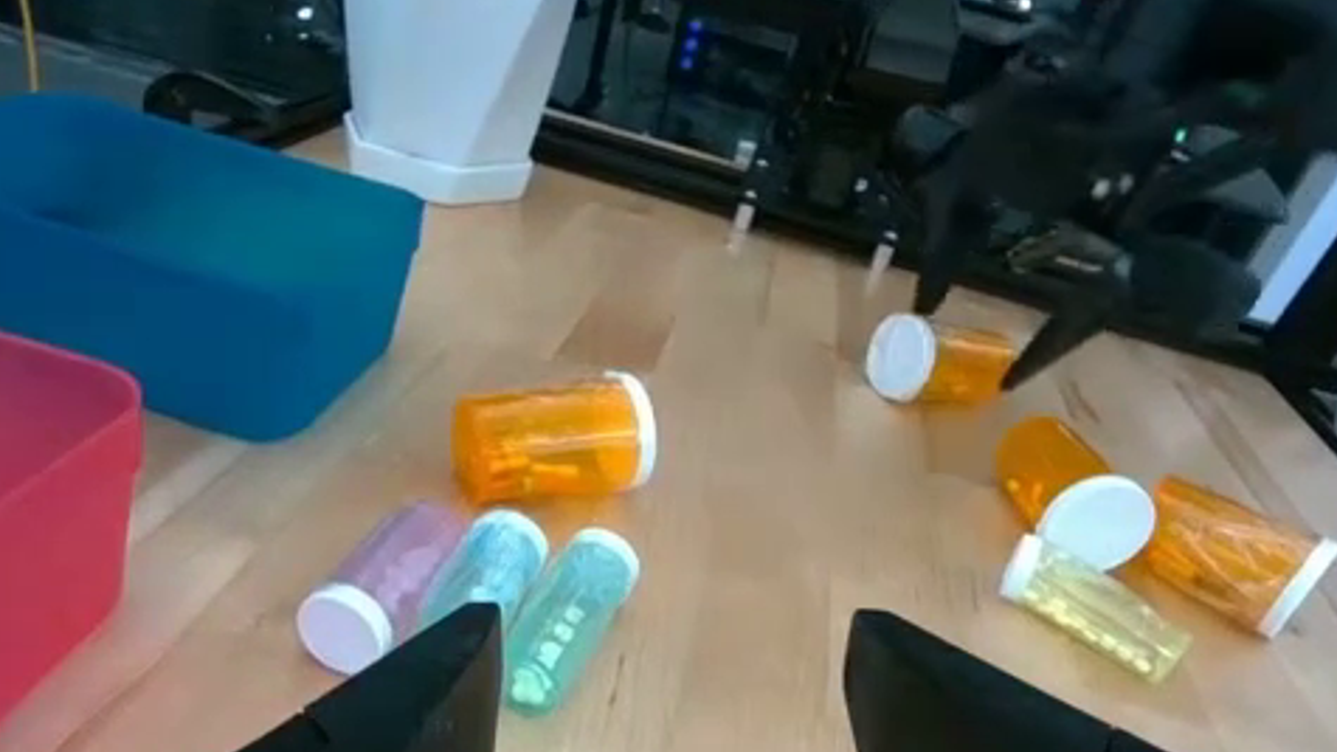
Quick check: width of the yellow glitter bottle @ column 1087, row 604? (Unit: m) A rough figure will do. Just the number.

0.03

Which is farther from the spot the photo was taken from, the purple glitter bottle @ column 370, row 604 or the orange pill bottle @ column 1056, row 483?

orange pill bottle

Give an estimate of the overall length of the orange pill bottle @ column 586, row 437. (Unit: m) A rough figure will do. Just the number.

0.08

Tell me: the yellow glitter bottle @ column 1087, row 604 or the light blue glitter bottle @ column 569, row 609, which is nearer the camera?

light blue glitter bottle

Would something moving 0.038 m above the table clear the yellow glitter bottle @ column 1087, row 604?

yes

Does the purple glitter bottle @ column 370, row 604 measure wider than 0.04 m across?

no

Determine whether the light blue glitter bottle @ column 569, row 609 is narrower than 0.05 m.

yes

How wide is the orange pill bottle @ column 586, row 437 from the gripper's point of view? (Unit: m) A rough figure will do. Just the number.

0.04

